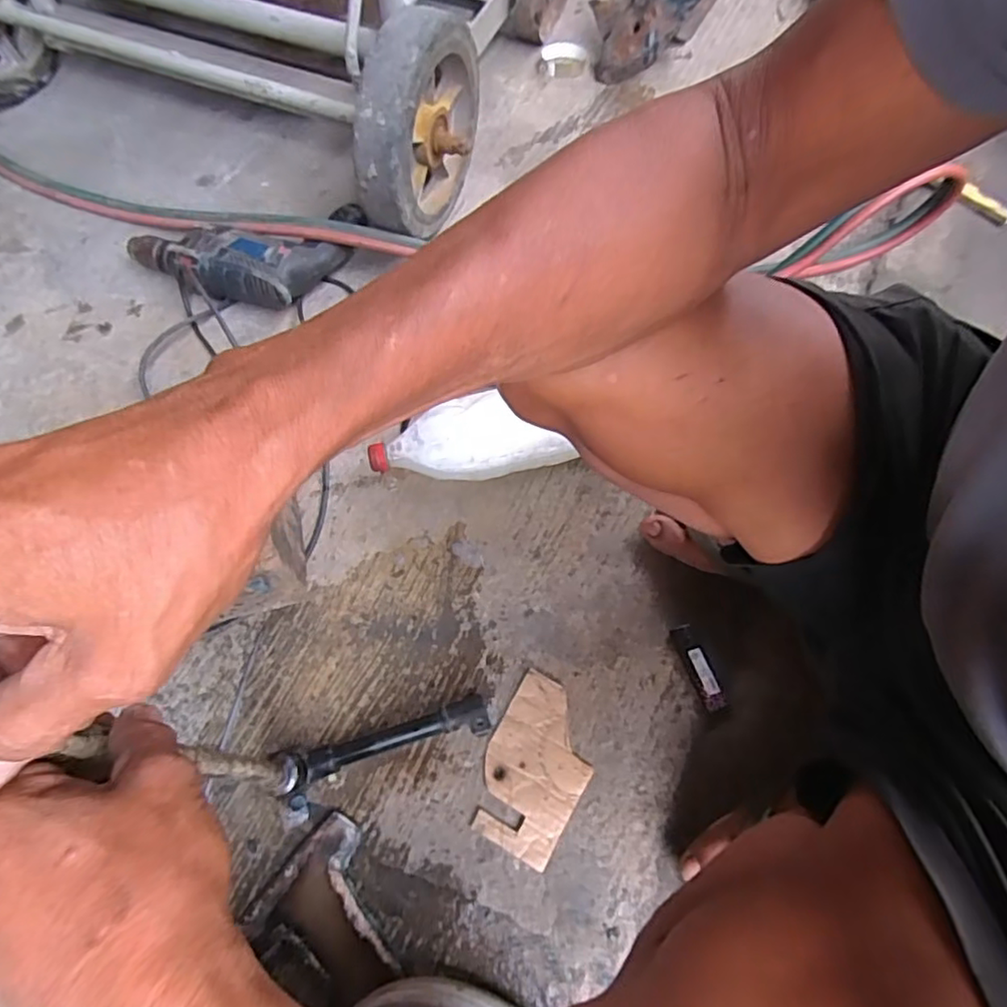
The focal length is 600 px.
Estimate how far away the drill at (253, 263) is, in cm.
77.5
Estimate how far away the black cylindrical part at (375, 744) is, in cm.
54.0
